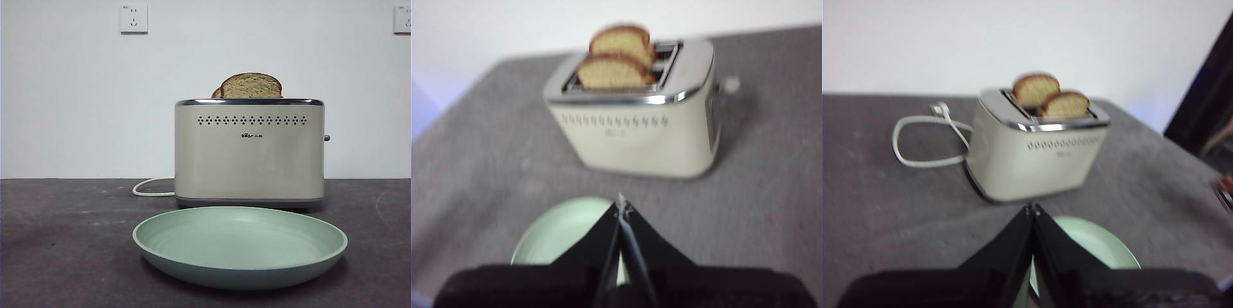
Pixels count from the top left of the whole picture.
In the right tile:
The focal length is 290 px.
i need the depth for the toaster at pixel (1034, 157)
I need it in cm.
49 centimeters, roughly.
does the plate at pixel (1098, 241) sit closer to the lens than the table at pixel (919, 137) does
yes
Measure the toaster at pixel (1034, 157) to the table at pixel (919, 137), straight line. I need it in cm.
Just about 31 centimeters.
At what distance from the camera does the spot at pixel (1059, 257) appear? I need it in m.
Roughly 0.08 meters from the viewpoint.
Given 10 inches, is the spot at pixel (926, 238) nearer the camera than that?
no
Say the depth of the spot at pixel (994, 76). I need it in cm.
Depth: 93 centimeters.
